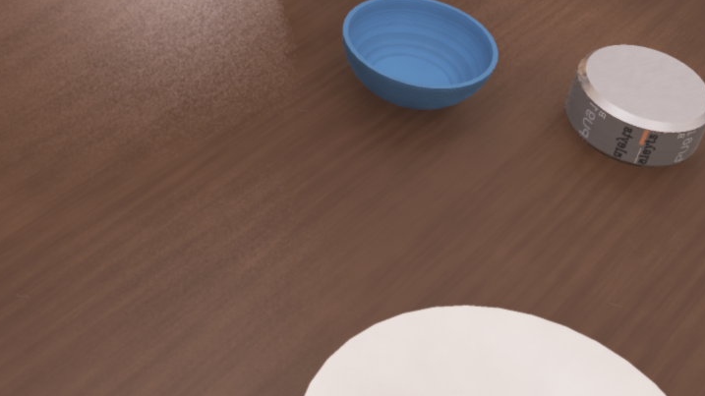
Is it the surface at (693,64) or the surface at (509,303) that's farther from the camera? surface at (693,64)
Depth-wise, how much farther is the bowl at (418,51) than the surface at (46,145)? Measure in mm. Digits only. 114
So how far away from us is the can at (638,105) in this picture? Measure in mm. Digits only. 717
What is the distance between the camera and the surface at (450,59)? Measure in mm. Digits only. 764
